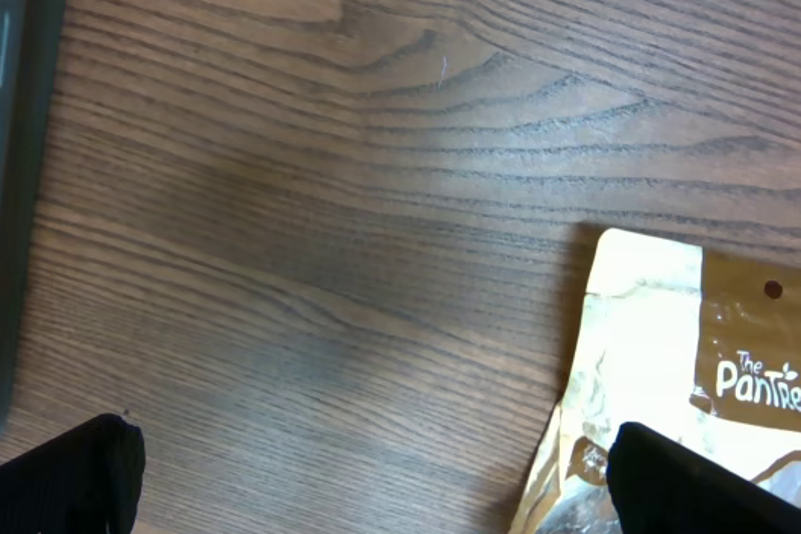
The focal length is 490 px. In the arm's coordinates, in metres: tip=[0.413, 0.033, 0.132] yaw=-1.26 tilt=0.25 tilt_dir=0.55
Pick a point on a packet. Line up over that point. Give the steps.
Packet: pixel (713, 352)
Where the gripper would land: (386, 279)
Gap right in the image: about 0.134 m
Gap up in the image: about -0.019 m
Image right, in the arm's axes = (cos(yaw), sin(yaw)) = (cos(-1.26), sin(-1.26)) = (0.306, -0.952)
Image up, in the arm's axes = (-sin(yaw), cos(yaw)) = (0.952, 0.306)
Move = gap right * image right + gap up * image up = 0.134 * (0.306, -0.952) + (-0.019) * (0.952, 0.306) = (0.023, -0.133) m
Target = tip + move = (0.413, 0.033) + (0.023, -0.133) = (0.436, -0.100) m
Length of the move = sqrt(0.023^2 + (-0.133)^2) = 0.135 m
Lined up before moving (within 0.02 m)? 0.135 >= 0.02, so no
